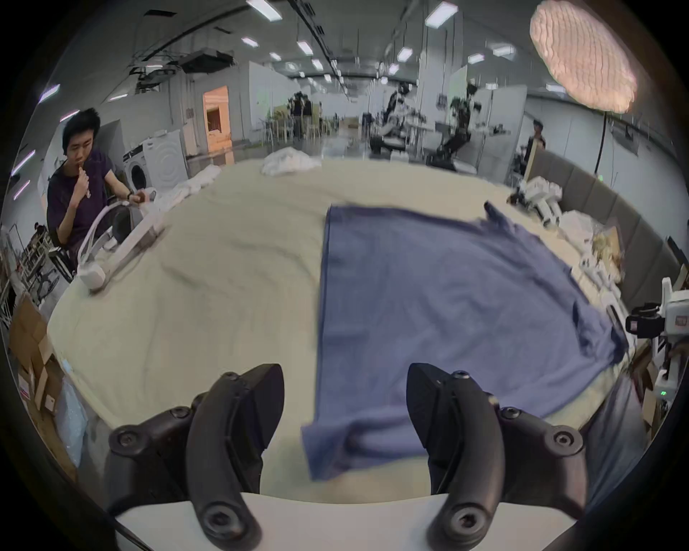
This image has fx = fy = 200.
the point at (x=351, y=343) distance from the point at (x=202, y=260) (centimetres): 29.0
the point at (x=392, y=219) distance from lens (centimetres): 41.9
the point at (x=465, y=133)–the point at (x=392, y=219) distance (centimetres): 272.8
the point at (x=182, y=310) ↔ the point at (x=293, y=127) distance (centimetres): 652.4
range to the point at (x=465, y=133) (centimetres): 191.4
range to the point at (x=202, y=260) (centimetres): 30.0
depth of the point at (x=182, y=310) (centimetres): 22.2
